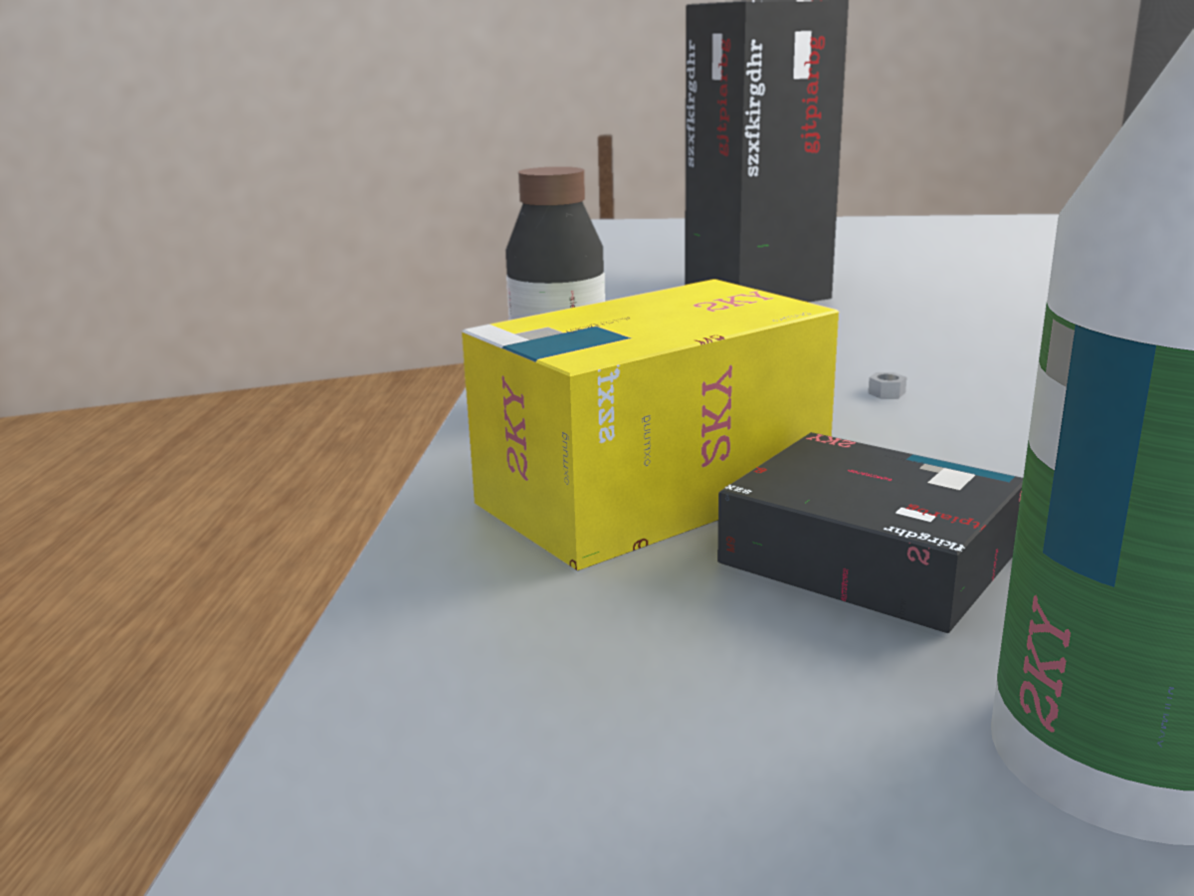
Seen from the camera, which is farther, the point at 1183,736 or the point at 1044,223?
the point at 1044,223

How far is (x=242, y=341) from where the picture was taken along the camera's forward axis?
3.060 meters

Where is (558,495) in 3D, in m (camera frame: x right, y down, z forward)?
(-0.013, 0.016, 0.365)

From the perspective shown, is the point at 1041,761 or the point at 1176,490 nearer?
the point at 1176,490

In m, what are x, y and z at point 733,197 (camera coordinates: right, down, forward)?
(0.086, -0.157, 0.671)

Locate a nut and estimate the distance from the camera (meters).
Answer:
[887,384], 0.524 meters

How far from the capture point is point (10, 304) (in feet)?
9.307

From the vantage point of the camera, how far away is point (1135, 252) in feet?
0.676

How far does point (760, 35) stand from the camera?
63.2cm

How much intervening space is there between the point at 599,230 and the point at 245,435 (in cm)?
199.2

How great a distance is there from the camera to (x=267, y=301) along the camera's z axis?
304.2 centimetres

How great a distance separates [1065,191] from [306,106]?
2.601 metres

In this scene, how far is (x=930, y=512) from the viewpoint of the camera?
0.340 meters

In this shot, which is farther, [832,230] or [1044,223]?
[1044,223]

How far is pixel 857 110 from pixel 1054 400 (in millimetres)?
3438

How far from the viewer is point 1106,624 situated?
0.756 feet

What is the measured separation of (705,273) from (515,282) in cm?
26.3

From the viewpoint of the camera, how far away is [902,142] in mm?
3508
